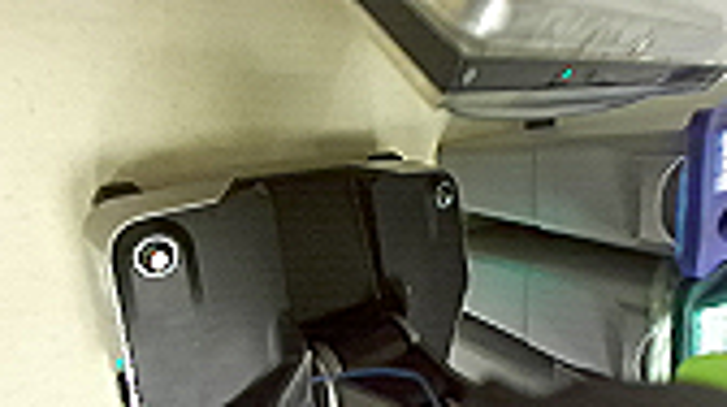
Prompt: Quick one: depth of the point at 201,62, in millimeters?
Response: The point at 201,62 lies at roughly 789 mm from the camera.

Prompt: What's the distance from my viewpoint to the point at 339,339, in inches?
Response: In this image, the depth of the point at 339,339 is roughly 24.2 in.

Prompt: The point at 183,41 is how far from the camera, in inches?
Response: From where the picture was taken, the point at 183,41 is about 30.3 in away.

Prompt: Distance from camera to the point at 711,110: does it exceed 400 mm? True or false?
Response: True.

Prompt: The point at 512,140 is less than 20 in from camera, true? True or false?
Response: False.

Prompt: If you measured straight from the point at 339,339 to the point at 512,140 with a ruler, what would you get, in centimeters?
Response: A string stretched from the point at 339,339 to the point at 512,140 would measure 68.6 cm.

